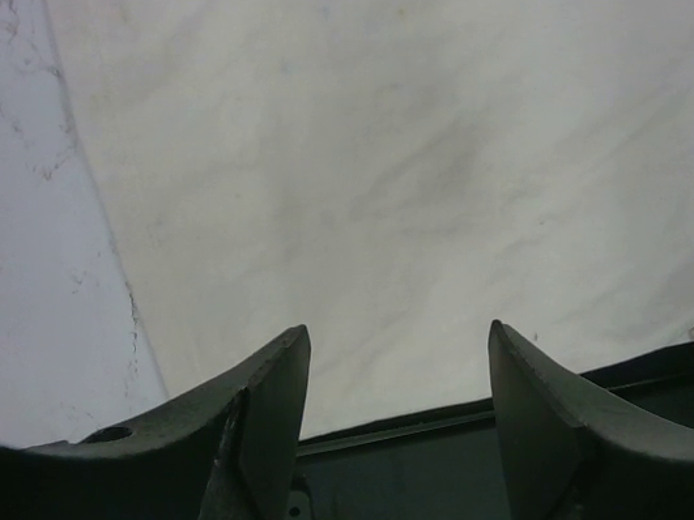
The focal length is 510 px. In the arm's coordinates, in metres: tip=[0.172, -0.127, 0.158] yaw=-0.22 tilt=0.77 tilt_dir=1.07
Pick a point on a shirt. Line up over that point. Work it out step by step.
Shirt: at (434, 156)
Where the gripper would land: (332, 270)
Gap right in the picture ≈ 0.061 m
Gap up in the picture ≈ 0.064 m
Picture right, in the arm's axes = (cos(yaw), sin(yaw)) = (cos(-0.22), sin(-0.22)) = (0.976, -0.218)
Picture up, in the arm's axes = (-sin(yaw), cos(yaw)) = (0.218, 0.976)
Move = gap right * picture right + gap up * picture up = 0.061 * (0.976, -0.218) + 0.064 * (0.218, 0.976) = (0.073, 0.049) m
New position = tip + move = (0.172, -0.127) + (0.073, 0.049) = (0.245, -0.078) m
Distance to move = sqrt(0.073^2 + 0.049^2) = 0.088 m
Lined up before moving (within 0.02 m)? 0.088 >= 0.02, so no
